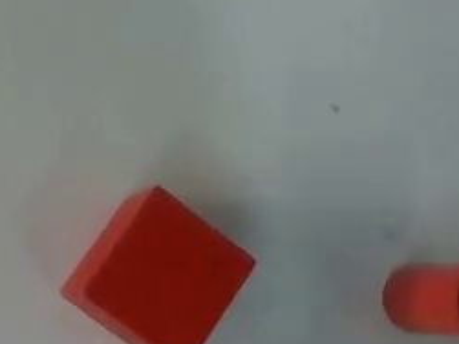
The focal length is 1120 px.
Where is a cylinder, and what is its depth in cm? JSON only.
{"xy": [439, 299], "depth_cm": 43.2}
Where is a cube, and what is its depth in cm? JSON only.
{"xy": [160, 275], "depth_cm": 39.8}
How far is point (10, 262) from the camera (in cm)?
43.6
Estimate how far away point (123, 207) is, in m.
0.435
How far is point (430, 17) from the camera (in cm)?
49.8
